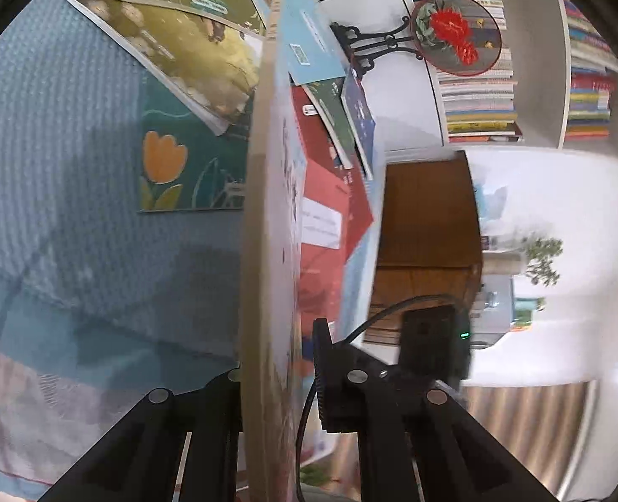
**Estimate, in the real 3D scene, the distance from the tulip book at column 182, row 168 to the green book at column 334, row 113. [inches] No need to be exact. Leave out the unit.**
9

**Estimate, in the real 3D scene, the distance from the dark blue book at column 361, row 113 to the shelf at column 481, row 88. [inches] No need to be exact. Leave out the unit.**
15

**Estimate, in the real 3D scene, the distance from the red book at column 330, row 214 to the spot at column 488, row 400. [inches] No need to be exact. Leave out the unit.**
67

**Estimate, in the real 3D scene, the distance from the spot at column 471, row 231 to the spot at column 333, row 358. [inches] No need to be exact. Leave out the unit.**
22

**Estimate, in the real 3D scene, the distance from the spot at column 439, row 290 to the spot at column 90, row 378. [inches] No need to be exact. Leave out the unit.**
27

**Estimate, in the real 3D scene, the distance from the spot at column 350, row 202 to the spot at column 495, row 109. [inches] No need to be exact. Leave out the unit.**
22

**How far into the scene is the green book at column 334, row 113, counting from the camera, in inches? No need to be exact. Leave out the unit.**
12

